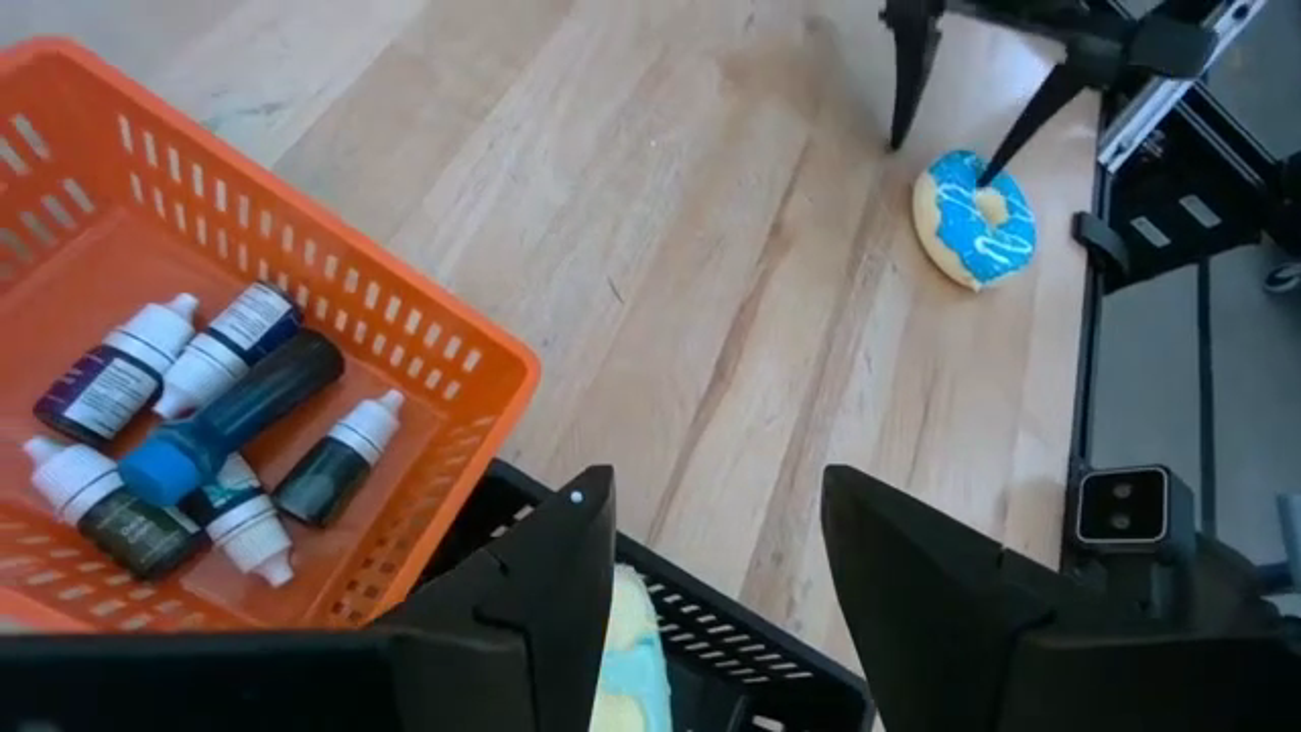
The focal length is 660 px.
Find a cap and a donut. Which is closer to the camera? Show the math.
Cap: pixel (210, 367), depth ≈ 19.3 cm
Donut: pixel (972, 222), depth ≈ 36.5 cm
Compare the depths: 19.3 < 36.5
Answer: cap
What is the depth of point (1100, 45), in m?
0.317
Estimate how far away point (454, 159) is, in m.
0.270
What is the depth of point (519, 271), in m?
0.268
